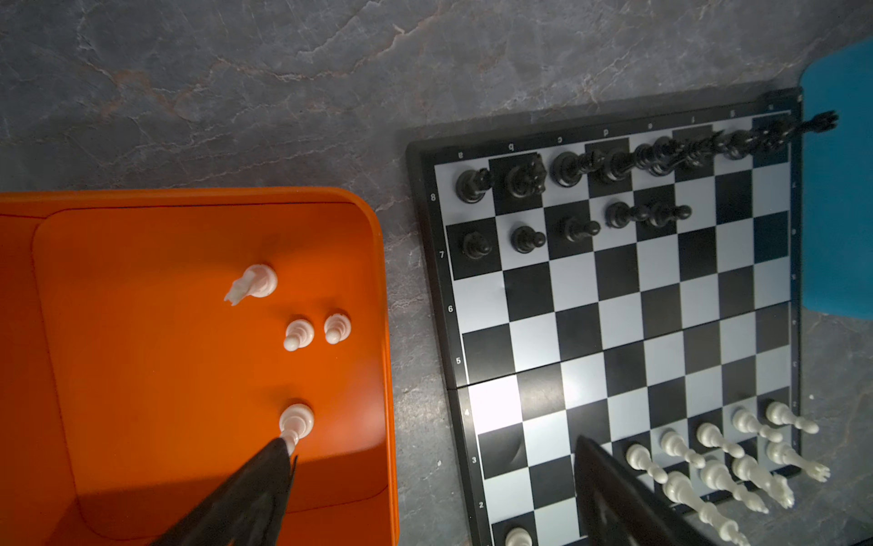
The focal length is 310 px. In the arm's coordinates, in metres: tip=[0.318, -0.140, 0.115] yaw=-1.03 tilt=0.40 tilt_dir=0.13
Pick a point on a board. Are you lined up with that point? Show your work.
Board: at (619, 336)
Spot straight below the gripper: (402, 343)
Error right in the picture ≈ 0.146 m
Error up in the picture ≈ 0.001 m
Picture right, in the arm's axes = (cos(yaw), sin(yaw)) = (cos(-1.03), sin(-1.03)) = (0.515, -0.857)
Picture up, in the arm's axes = (-sin(yaw), cos(yaw)) = (0.857, 0.515)
Move = error right × picture right + error up × picture up = 0.146 × (0.515, -0.857) + 0.001 × (0.857, 0.515) = (0.076, -0.125) m
Target = tip + move = (0.318, -0.140) + (0.076, -0.125) = (0.394, -0.265) m
Distance to move = √(0.076² + (-0.125)²) = 0.146 m
Lined up (within 0.02 m)? 0.146 ≥ 0.02, so no
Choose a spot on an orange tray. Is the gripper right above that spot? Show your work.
Orange tray: at (150, 380)
Spot straight below the gripper: (402, 343)
Error right in the picture ≈ -0.147 m
Error up in the picture ≈ -0.012 m
Picture right, in the arm's axes = (cos(yaw), sin(yaw)) = (cos(-1.03), sin(-1.03)) = (0.515, -0.857)
Picture up, in the arm's axes = (-sin(yaw), cos(yaw)) = (0.857, 0.515)
Move = error right × picture right + error up × picture up = -0.147 × (0.515, -0.857) + (-0.012) × (0.857, 0.515) = (-0.086, 0.120) m
Target = tip + move = (0.318, -0.140) + (-0.086, 0.120) = (0.232, -0.020) m
Distance to move = √((-0.086)² + 0.120²) = 0.148 m
Lined up (within 0.02 m)? 0.148 ≥ 0.02, so no
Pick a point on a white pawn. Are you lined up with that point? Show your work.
White pawn: at (780, 452)
Spot straight below the gripper: (402, 343)
Error right in the picture ≈ 0.287 m
Error up in the picture ≈ -0.089 m
Picture right, in the arm's axes = (cos(yaw), sin(yaw)) = (cos(-1.03), sin(-1.03)) = (0.515, -0.857)
Picture up, in the arm's axes = (-sin(yaw), cos(yaw)) = (0.857, 0.515)
Move = error right × picture right + error up × picture up = 0.287 × (0.515, -0.857) + (-0.089) × (0.857, 0.515) = (0.072, -0.292) m
Target = tip + move = (0.318, -0.140) + (0.072, -0.292) = (0.390, -0.432) m
Distance to move = √(0.072² + (-0.292)²) = 0.301 m
Lined up (within 0.02 m)? 0.301 ≥ 0.02, so no
